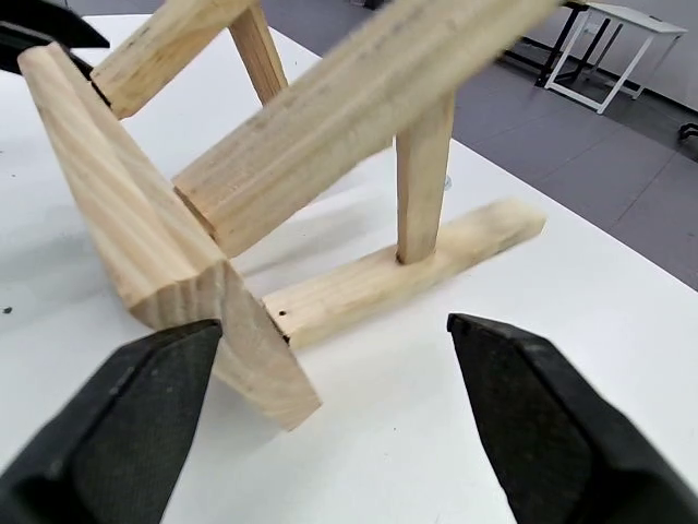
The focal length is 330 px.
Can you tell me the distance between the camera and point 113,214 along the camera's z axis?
90 millimetres

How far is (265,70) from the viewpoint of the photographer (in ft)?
0.845

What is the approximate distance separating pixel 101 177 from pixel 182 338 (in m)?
0.061

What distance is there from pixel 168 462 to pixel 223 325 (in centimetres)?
4.0

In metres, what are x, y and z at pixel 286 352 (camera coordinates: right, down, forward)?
(-0.023, 0.025, 0.131)

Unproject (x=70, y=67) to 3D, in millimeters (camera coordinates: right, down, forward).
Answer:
(-127, -103, 151)

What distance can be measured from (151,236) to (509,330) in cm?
9.3

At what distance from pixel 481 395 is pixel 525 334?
0.068ft

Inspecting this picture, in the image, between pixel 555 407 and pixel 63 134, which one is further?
pixel 63 134

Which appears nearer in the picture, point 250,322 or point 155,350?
point 155,350

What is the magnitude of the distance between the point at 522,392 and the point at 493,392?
0.041 feet

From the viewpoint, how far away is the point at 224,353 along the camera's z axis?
4.24 inches

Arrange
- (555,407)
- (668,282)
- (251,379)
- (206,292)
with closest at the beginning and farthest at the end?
(555,407) < (206,292) < (251,379) < (668,282)

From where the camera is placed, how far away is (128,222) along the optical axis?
89 millimetres

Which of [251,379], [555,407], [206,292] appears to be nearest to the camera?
[555,407]

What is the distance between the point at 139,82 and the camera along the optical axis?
0.690 feet

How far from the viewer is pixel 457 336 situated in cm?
10.0

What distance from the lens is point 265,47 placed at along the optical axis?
0.249m

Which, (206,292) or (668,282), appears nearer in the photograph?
(206,292)

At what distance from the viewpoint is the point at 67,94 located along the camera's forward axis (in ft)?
0.415

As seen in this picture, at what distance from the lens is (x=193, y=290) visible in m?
0.085

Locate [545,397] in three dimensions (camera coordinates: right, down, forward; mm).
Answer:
(36, 20, 60)

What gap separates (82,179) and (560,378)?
0.437 ft
